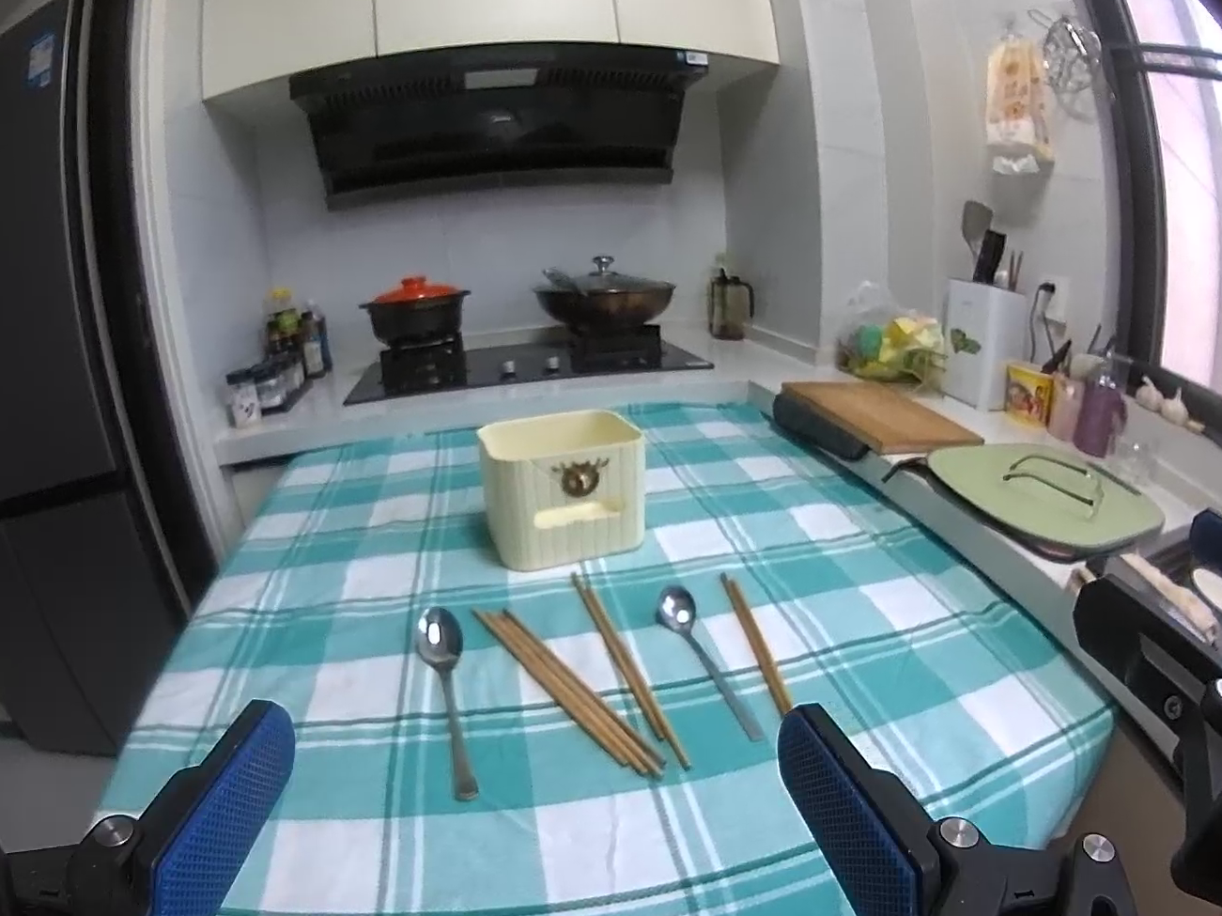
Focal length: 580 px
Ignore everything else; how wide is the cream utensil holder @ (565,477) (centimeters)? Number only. 16.1
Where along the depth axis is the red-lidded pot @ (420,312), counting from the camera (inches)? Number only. 43.9
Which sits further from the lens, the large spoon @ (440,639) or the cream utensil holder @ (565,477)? cream utensil holder
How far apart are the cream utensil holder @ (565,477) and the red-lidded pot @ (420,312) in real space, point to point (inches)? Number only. 29.3
